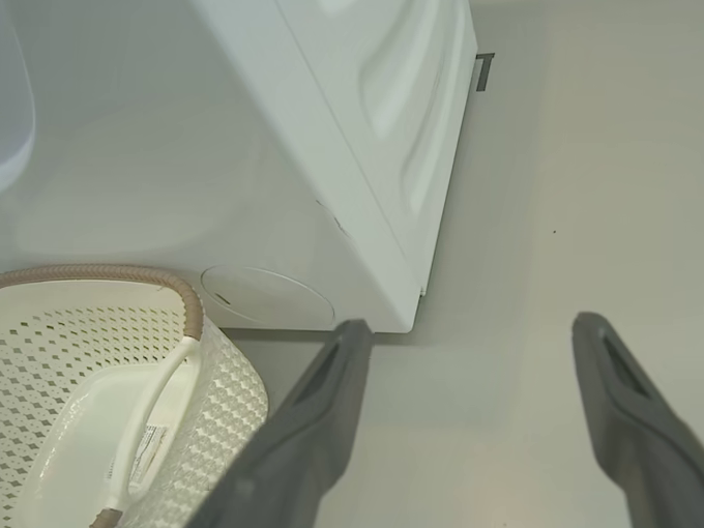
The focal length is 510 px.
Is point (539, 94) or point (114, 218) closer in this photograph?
point (114, 218)

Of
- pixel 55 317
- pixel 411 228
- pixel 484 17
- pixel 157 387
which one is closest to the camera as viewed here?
pixel 157 387

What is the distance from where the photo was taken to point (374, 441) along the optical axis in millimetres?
434

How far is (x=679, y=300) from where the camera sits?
15.40 inches

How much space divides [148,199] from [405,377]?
242 millimetres

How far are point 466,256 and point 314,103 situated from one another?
0.830 ft

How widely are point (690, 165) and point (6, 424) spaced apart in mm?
704

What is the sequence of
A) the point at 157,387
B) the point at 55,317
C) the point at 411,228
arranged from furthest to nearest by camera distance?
the point at 55,317 > the point at 411,228 > the point at 157,387

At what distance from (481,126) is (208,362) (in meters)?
0.40

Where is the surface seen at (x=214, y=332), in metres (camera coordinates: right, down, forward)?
(-0.098, 0.051, 0.413)

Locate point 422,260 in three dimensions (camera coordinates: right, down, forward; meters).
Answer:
(0.065, -0.003, 0.467)

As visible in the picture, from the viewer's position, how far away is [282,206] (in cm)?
32.6

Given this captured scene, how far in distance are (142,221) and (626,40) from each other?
0.59 metres

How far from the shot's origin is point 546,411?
1.272 feet

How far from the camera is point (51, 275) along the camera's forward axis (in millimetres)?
492

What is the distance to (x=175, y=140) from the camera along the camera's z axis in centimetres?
29.7

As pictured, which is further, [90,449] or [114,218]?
[90,449]

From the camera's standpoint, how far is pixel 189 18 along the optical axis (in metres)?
0.23

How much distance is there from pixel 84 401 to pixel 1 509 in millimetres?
111

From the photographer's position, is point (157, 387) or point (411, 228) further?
point (411, 228)

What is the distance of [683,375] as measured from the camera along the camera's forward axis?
0.36m

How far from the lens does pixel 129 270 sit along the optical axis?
1.475 ft

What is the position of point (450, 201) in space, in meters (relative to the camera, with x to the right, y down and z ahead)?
(0.107, -0.068, 0.550)
